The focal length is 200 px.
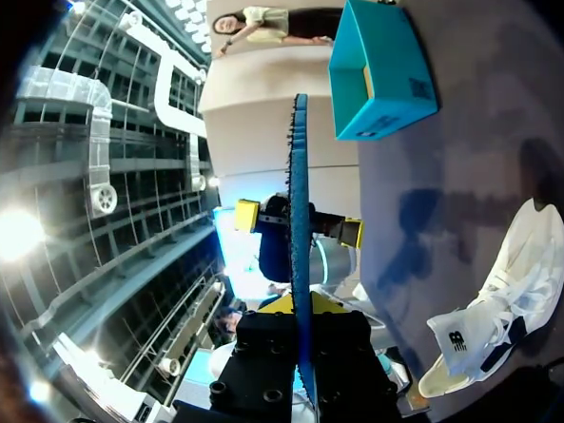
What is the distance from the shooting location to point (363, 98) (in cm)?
58.6

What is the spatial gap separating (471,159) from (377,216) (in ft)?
1.585

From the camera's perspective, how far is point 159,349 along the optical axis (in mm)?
3762

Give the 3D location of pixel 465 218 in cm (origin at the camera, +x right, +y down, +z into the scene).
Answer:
(29.8, 0.8, 22.6)

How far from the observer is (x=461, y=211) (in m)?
0.236

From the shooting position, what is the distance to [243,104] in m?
1.478

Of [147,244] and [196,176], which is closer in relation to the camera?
[147,244]

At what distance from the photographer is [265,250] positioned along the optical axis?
0.816ft

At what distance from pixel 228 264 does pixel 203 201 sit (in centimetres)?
541.2

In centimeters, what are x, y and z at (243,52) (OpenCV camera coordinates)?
(-45.7, -164.0, 156.8)

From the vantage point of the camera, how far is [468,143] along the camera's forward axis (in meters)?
0.197

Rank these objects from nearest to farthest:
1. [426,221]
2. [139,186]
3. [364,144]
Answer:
[426,221] → [364,144] → [139,186]

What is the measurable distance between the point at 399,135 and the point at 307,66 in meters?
1.516

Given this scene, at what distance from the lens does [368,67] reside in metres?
0.255

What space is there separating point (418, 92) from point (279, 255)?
36.6cm

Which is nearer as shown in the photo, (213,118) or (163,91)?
(213,118)

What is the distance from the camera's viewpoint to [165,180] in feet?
17.269

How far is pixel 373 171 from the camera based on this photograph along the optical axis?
0.664 m

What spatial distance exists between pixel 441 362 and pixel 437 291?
18.6cm

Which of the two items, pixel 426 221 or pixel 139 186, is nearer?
pixel 426 221

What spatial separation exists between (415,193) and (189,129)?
5938 mm

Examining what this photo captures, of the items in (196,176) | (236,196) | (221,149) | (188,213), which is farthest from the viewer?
(188,213)

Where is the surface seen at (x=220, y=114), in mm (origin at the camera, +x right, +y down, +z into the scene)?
(-555, -840, 1545)
